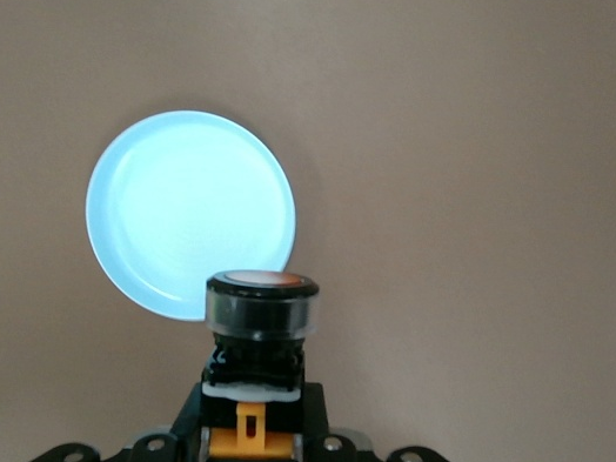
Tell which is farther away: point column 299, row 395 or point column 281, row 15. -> Point column 281, row 15 lies farther out.
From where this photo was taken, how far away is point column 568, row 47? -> About 407 mm.
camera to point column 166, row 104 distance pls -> About 403 mm.
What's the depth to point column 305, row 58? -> Looks like 402 mm.
